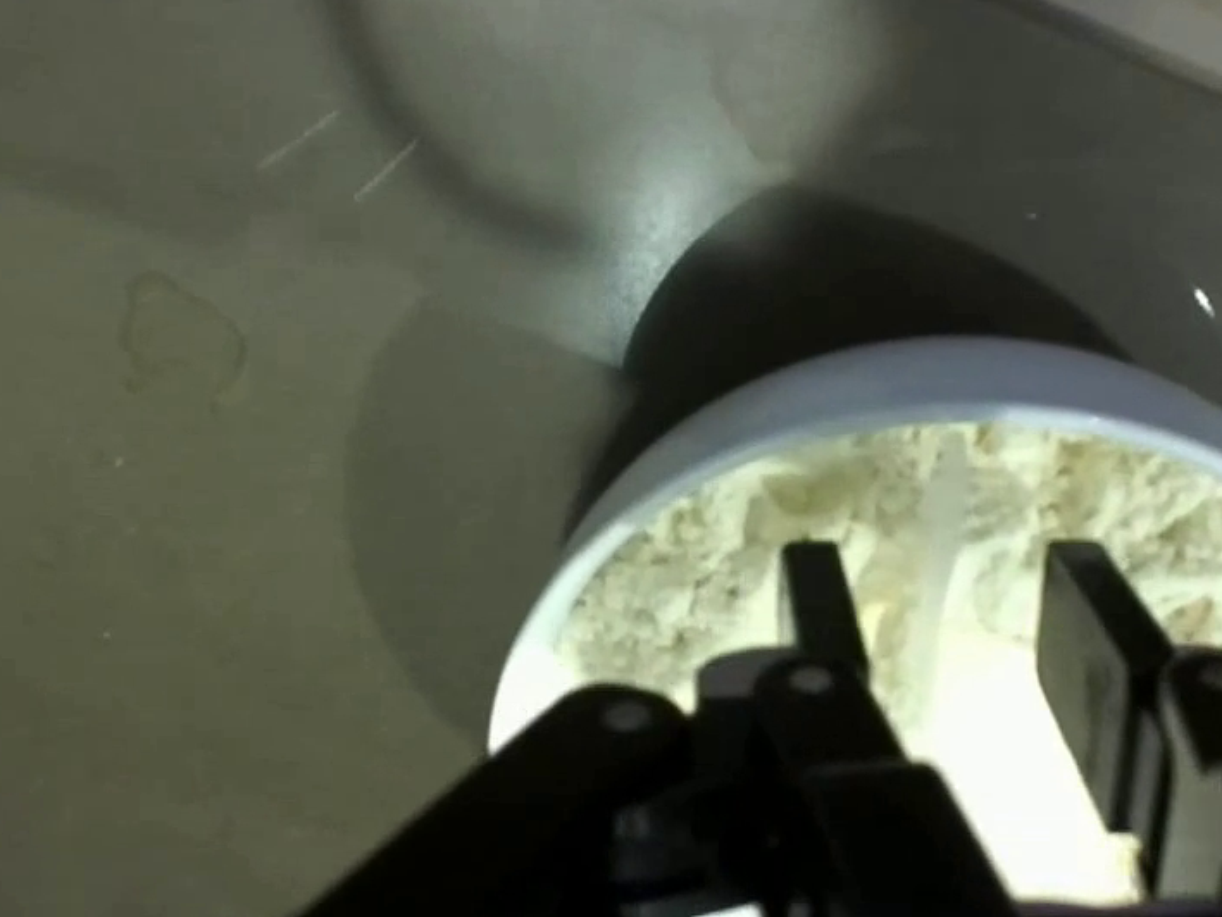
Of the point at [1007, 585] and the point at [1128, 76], the point at [1007, 585] is higher.
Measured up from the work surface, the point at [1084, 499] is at sixty millimetres.
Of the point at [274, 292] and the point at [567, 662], the point at [274, 292] is lower.
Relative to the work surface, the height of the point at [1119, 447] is sixty millimetres.
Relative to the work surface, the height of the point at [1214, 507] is fifty-nine millimetres.
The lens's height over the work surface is two hundred thirty-four millimetres.
